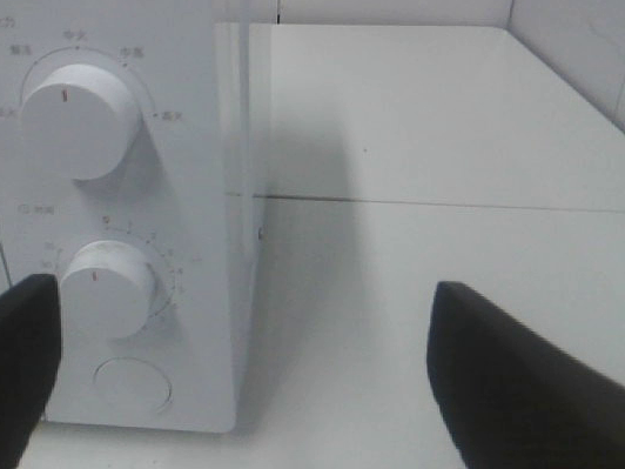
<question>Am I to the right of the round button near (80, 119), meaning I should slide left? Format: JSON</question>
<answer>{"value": true}</answer>
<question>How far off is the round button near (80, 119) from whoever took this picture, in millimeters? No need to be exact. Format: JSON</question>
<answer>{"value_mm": 191}</answer>
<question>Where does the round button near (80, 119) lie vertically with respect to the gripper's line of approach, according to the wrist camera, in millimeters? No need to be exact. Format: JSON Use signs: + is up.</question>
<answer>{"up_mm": 18}</answer>
